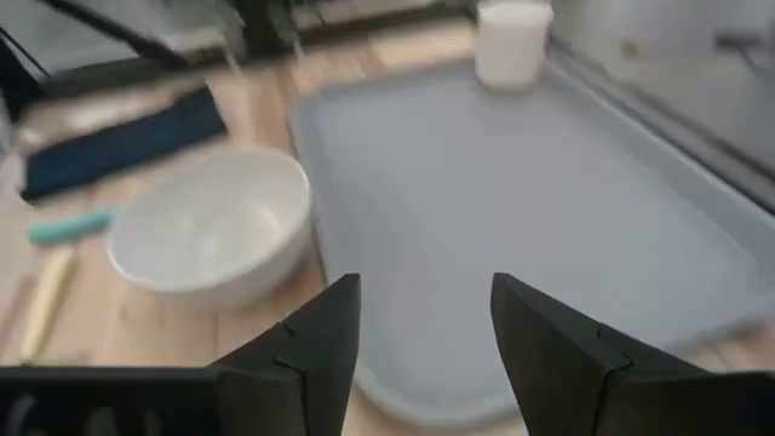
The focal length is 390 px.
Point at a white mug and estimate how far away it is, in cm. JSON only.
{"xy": [515, 44], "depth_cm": 46.4}
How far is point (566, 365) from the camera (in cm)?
6.9
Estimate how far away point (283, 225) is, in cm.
36.3
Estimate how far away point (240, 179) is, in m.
0.357
